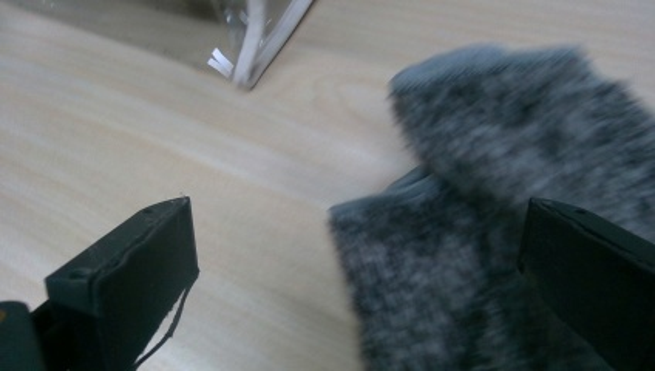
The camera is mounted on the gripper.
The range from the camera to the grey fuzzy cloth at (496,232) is 11 centimeters.
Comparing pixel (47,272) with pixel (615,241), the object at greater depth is pixel (47,272).
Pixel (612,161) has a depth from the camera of 13 centimeters.
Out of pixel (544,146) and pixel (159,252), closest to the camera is pixel (159,252).
